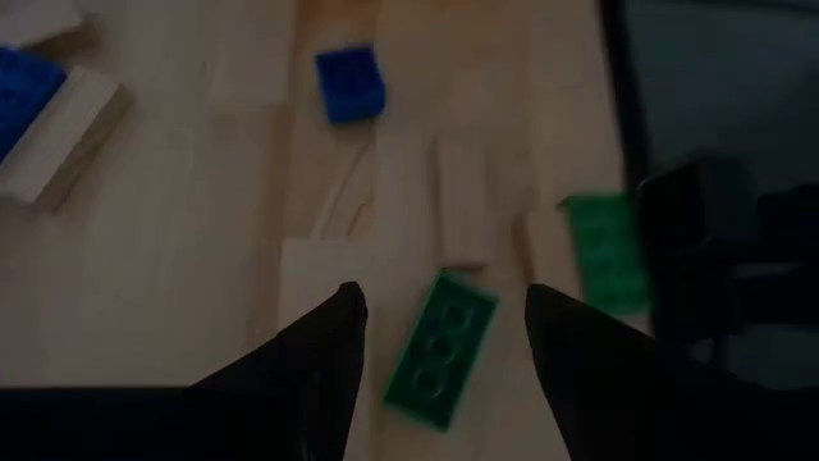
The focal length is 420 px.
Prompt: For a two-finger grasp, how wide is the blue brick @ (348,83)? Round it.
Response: Around 3 cm, I'd say.

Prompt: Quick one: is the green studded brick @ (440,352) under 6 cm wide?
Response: yes

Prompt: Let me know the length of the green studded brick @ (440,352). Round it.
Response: About 6 cm, I think.

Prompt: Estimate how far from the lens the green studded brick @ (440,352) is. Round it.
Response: 19 cm from the camera.

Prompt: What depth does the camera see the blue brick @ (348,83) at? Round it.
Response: 22 cm from the camera.

